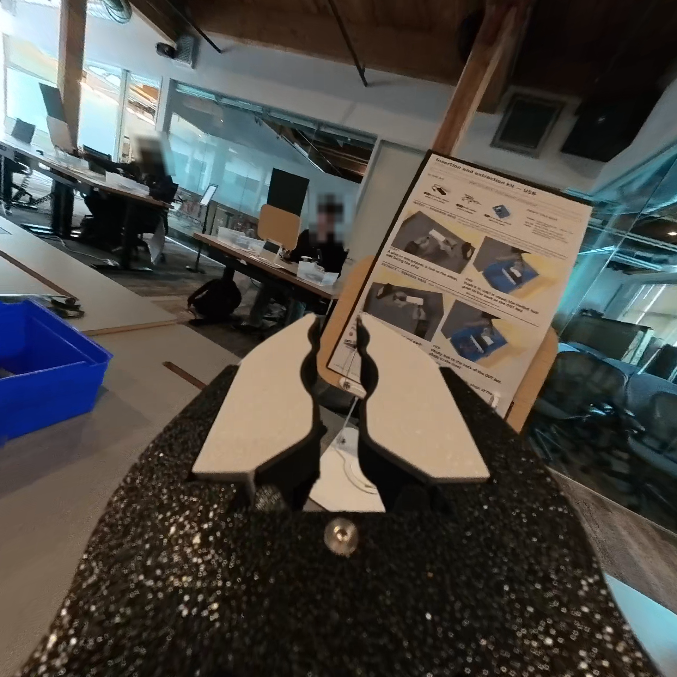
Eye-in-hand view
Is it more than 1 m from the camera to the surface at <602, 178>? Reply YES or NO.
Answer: YES
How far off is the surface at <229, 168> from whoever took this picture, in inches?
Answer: It's roughly 181.2 in from the lens.
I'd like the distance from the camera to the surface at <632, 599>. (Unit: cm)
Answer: Close to 49.1 cm.
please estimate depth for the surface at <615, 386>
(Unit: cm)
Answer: It's 256.7 cm away.
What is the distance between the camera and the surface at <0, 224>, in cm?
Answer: Depth: 97.9 cm.
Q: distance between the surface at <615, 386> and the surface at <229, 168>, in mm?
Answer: About 5696 mm apart.
